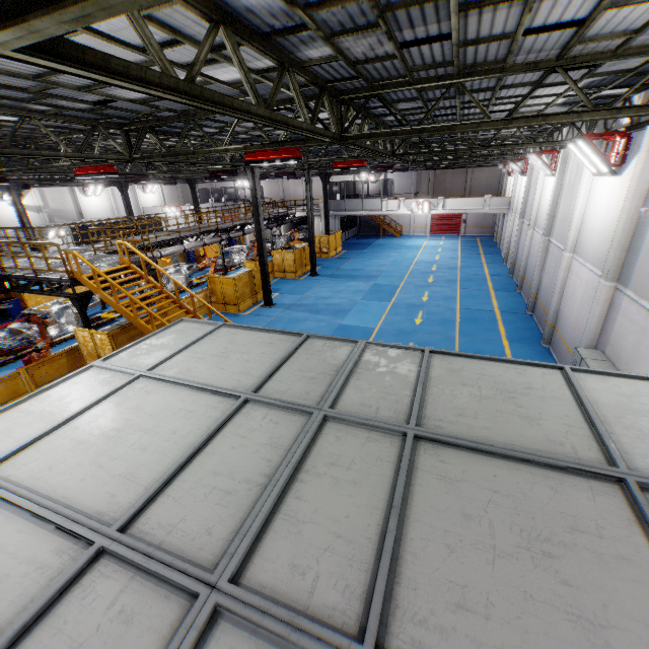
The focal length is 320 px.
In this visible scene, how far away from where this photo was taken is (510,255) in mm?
26344

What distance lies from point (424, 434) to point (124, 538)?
284 cm

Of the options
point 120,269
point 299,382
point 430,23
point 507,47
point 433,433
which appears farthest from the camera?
point 120,269

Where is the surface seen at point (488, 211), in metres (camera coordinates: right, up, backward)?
(15.41, 10.64, -30.53)

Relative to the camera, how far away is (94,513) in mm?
2838

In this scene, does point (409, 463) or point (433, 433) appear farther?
point (433, 433)

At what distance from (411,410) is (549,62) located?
781 cm

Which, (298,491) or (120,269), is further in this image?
(120,269)

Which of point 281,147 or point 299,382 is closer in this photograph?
point 299,382

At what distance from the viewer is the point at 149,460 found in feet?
11.0

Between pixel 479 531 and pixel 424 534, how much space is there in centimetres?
43

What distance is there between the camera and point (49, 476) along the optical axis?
3.24 metres

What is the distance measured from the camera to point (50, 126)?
1055 cm

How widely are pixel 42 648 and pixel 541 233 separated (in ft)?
72.0

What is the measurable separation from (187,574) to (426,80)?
961cm

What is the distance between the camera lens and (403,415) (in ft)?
12.6

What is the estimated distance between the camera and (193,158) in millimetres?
23609

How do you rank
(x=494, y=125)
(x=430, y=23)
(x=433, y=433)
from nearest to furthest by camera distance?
(x=433, y=433) → (x=430, y=23) → (x=494, y=125)

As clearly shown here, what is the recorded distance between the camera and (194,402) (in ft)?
14.0

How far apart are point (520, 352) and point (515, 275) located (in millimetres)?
11770

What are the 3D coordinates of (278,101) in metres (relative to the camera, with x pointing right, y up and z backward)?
(-1.25, 6.03, -8.80)

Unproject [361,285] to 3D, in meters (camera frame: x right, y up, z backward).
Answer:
(2.74, 2.90, -24.06)

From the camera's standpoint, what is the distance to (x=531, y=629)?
1987 mm
